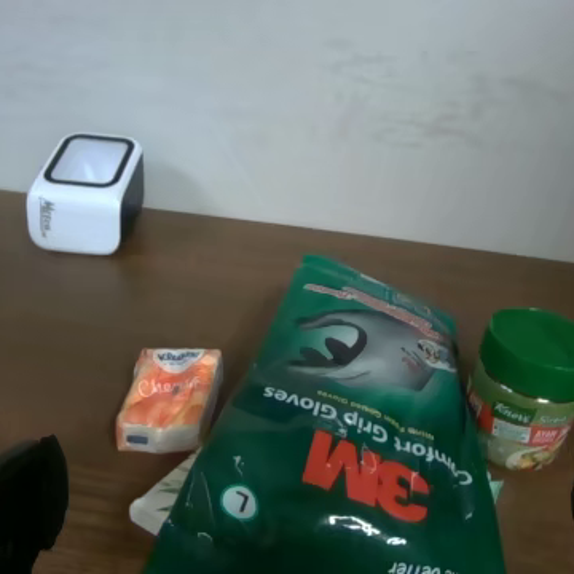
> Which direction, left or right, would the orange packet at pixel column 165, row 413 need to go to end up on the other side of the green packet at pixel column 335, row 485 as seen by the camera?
Right.
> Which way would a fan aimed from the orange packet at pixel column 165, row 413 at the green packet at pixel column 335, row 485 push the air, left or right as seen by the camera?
Right.
